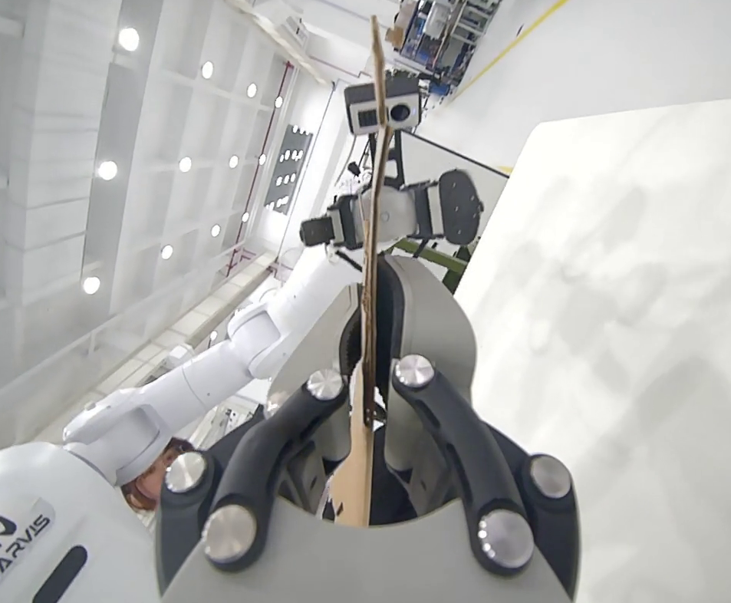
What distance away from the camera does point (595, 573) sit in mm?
242

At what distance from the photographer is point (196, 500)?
0.229 feet

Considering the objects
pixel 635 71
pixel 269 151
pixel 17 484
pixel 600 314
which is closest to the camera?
pixel 600 314

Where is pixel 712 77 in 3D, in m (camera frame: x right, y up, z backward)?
(1.086, 0.697, -0.962)

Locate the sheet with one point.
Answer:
(374,200)

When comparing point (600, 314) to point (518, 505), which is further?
point (600, 314)

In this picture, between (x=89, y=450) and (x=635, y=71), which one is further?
(x=635, y=71)

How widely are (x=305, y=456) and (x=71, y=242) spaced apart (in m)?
5.151

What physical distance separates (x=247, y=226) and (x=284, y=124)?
77.59 inches

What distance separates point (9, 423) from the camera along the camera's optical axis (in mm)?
4168

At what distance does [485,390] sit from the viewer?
48.9 cm

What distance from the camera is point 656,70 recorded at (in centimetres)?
122.6

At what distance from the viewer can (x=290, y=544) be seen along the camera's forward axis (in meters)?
0.061

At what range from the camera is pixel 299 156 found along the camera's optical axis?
20.984 feet

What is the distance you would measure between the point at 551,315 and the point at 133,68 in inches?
191.42

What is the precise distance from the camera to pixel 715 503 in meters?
0.180

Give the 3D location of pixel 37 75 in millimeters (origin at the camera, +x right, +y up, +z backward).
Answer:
(-2719, 1851, -2804)

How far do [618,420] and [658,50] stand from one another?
175.8 centimetres
